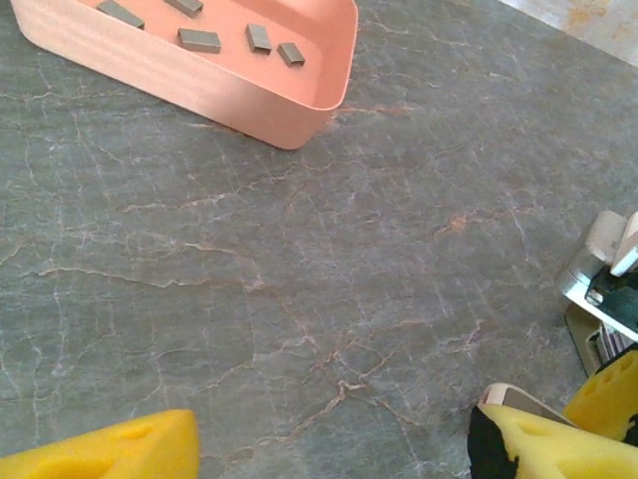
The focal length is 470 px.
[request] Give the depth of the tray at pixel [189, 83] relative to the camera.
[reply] 10.0in
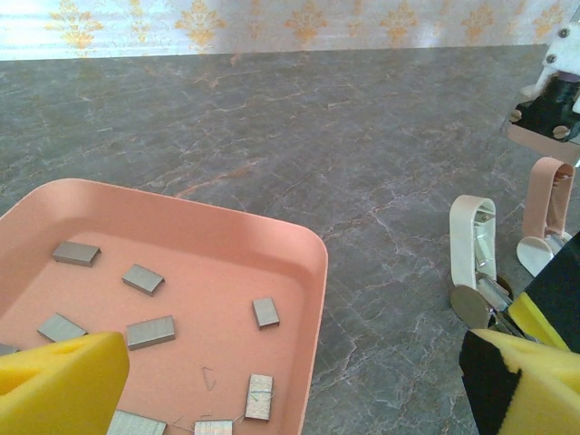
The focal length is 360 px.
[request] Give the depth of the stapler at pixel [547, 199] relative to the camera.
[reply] 9.3in
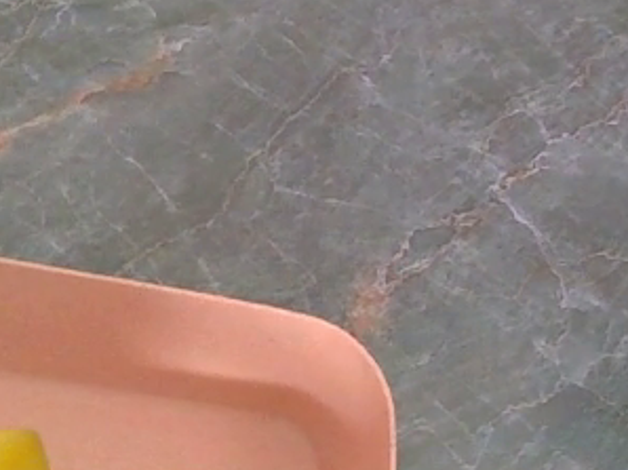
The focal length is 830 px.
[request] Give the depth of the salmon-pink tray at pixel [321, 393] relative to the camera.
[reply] 7.8in
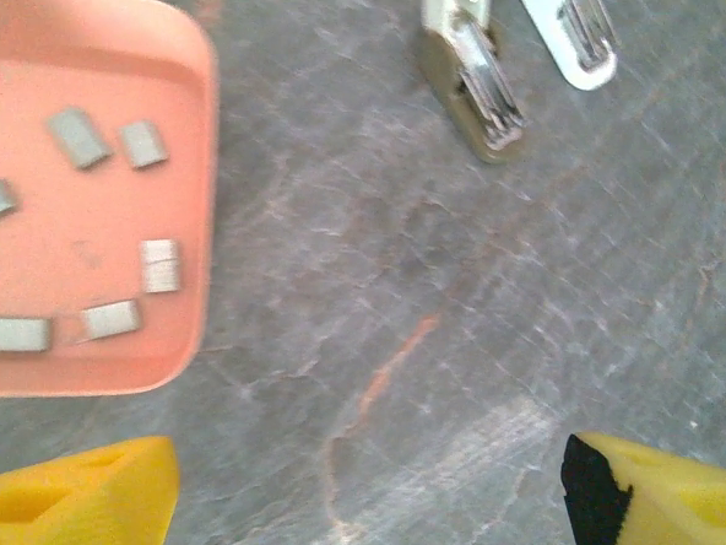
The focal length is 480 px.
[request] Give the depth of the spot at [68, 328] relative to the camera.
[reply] 7.3in
